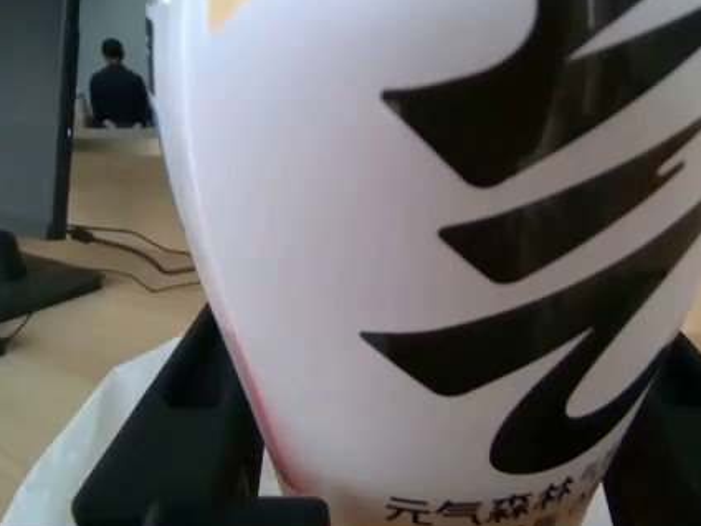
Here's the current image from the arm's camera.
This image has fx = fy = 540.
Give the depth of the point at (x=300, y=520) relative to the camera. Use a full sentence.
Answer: The camera sees the point at (x=300, y=520) at a depth of 6.3cm.
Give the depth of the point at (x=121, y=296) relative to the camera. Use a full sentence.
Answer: The camera sees the point at (x=121, y=296) at a depth of 60.1cm.
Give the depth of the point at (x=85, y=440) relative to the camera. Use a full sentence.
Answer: The camera sees the point at (x=85, y=440) at a depth of 22.4cm.
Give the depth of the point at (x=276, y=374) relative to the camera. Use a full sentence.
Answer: The camera sees the point at (x=276, y=374) at a depth of 6.7cm.
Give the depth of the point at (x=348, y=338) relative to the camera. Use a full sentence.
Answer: The camera sees the point at (x=348, y=338) at a depth of 5.9cm.
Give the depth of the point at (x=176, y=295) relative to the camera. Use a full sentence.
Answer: The camera sees the point at (x=176, y=295) at a depth of 59.2cm.
